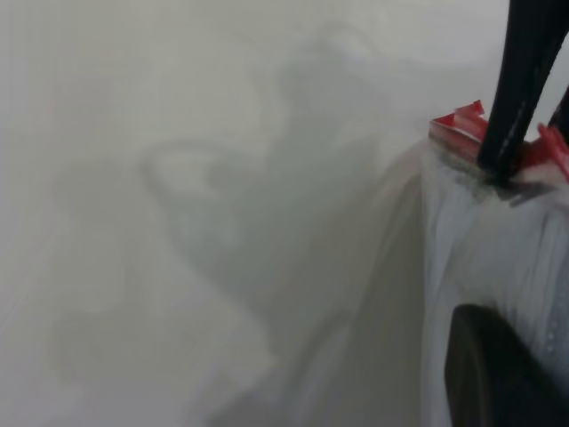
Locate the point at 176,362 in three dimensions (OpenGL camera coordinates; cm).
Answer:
(-5.2, -6.5, -24.8)

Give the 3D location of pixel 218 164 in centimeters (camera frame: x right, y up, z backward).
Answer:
(-4.0, 3.1, -29.8)

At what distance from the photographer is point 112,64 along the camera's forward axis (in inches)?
12.07

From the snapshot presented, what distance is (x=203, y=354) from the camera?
9.97 inches

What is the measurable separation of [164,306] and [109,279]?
2.9 cm

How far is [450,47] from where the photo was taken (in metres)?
0.357

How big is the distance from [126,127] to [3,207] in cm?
7.4

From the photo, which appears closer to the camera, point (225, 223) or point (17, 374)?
point (17, 374)

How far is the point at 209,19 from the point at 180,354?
0.646 ft

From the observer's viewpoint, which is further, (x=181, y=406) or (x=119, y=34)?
(x=119, y=34)

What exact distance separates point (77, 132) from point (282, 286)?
136 millimetres

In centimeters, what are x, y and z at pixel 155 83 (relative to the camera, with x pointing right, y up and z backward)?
(-7.6, 7.7, -30.7)

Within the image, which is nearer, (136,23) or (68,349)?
(68,349)

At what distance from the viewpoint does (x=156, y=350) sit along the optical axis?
24.9 cm

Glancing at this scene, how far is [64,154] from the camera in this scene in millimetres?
285

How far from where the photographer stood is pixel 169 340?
0.830 ft

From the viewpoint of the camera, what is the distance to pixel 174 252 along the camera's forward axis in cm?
27.7

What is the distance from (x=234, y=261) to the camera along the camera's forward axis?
0.928 feet

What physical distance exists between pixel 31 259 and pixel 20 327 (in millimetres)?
34

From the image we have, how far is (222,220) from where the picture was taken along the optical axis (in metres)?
0.291

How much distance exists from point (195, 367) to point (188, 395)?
0.044 ft
